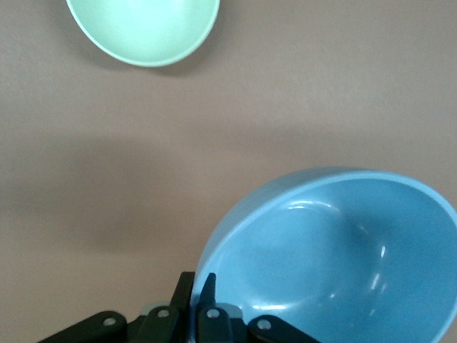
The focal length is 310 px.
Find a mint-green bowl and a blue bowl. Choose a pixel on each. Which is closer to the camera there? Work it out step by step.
Mint-green bowl: pixel (143, 23), depth ~ 31.4 cm
Blue bowl: pixel (341, 269), depth ~ 18.9 cm
Comparison: 18.9 < 31.4
Answer: blue bowl
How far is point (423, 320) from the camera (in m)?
0.155
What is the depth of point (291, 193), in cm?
12.1
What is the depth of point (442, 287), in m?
0.150
